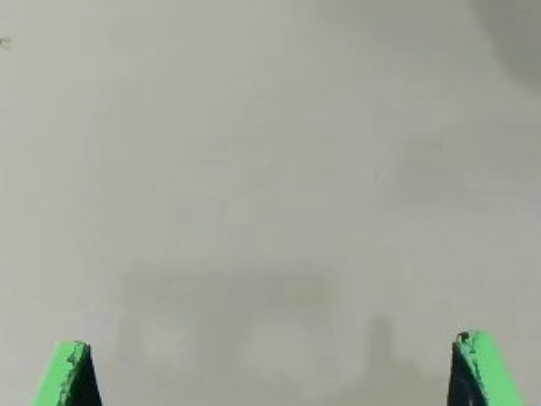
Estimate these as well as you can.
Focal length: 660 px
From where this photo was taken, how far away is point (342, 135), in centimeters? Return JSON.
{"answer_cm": 26.7}
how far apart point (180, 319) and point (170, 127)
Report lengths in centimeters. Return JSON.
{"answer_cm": 8.1}
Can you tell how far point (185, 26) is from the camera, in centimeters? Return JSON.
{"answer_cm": 28.1}
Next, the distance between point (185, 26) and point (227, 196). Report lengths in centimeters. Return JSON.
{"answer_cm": 7.8}
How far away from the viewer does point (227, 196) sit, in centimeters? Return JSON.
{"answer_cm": 27.1}
